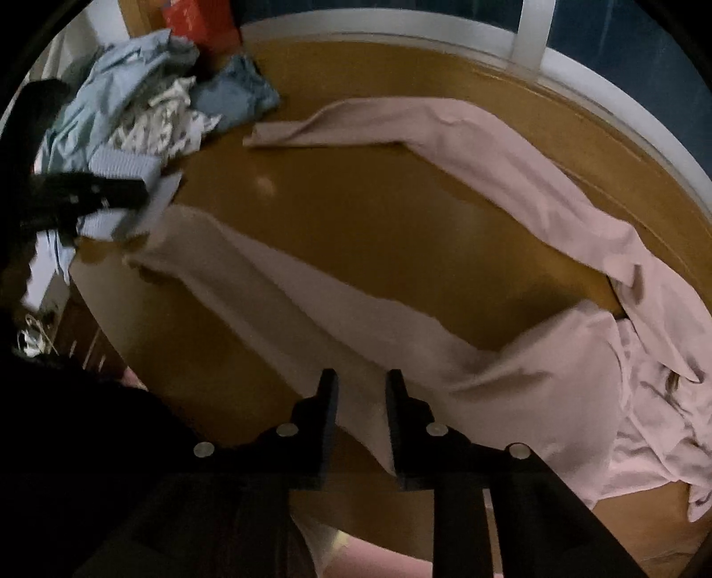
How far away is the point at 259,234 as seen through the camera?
237 millimetres

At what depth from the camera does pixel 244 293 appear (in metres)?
0.211

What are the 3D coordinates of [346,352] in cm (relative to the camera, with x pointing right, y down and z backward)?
(-0.6, 3.6, -19.1)

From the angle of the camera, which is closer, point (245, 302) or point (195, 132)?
point (245, 302)

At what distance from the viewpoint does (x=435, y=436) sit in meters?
0.078

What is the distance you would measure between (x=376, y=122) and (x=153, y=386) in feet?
1.134

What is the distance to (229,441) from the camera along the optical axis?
176mm

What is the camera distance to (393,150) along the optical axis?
0.263 metres

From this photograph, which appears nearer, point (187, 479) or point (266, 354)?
point (187, 479)

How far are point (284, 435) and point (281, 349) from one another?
12.3 cm

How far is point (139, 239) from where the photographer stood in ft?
0.843

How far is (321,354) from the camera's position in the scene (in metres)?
0.193

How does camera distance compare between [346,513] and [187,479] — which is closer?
[187,479]

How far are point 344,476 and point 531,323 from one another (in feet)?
0.611

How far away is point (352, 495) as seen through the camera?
158mm

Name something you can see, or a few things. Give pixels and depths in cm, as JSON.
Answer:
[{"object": "trousers", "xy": [512, 178], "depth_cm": 20.8}]

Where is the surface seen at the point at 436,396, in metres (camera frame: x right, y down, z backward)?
(0.054, 0.064, -0.171)

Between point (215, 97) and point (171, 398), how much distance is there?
0.415 metres
